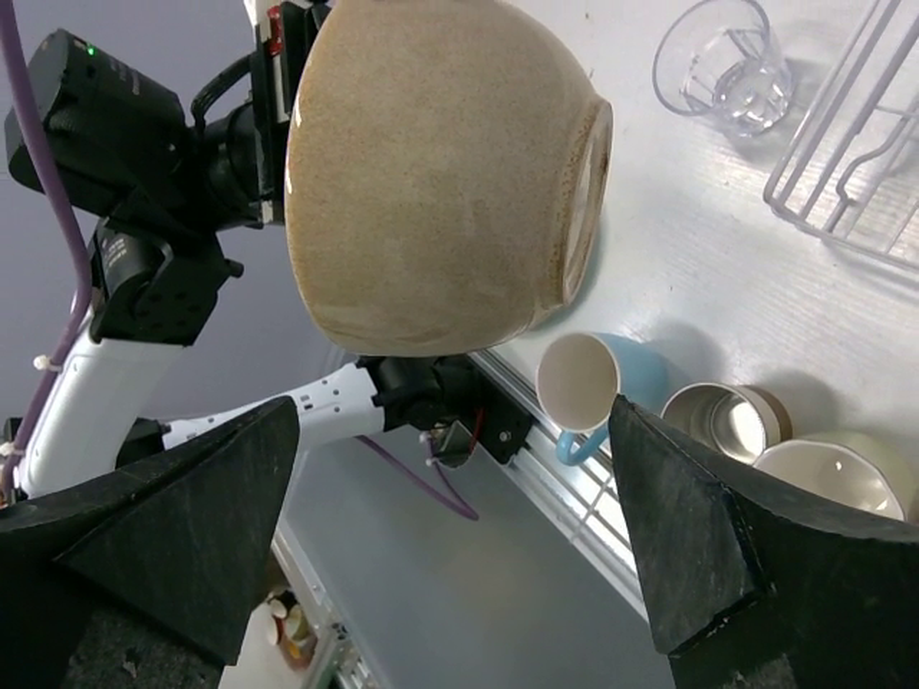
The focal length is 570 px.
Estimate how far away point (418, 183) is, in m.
0.13
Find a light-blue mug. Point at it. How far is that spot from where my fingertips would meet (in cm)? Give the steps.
Where the fingertips would meet: at (450, 411), depth: about 14.9 cm
Light-blue mug: at (585, 369), depth: about 48.0 cm
Forward = object depth - fingertip depth = 48.0 - 14.9 = 33.1 cm
Right of the fingertips: about 10.2 cm
Down from the fingertips: about 0.6 cm
Straight-line distance = sqrt(forward^2 + right^2 + down^2) = sqrt(33.1^2 + 10.2^2 + 0.6^2) = 34.6 cm
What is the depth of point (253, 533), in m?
0.12
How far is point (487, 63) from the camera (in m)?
0.13
